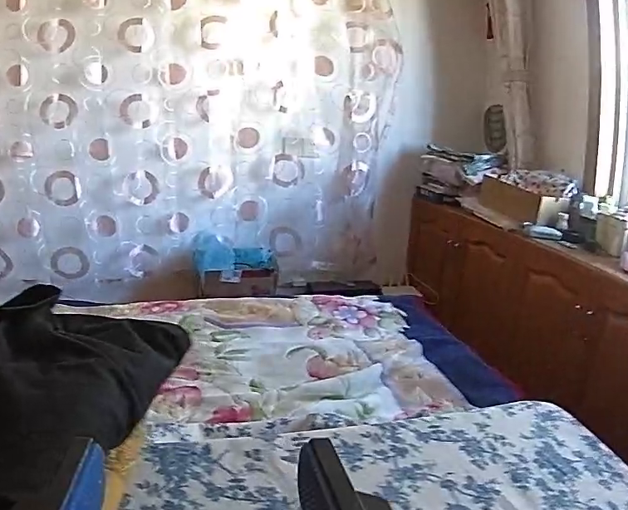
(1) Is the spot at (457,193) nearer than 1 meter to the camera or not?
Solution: No
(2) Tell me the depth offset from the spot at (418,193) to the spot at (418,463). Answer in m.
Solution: -1.98 meters
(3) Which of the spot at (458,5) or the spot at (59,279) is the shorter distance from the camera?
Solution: The spot at (59,279)
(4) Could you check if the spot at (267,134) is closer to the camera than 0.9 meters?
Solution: No
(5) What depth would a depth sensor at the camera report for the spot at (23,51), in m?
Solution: 1.64 meters
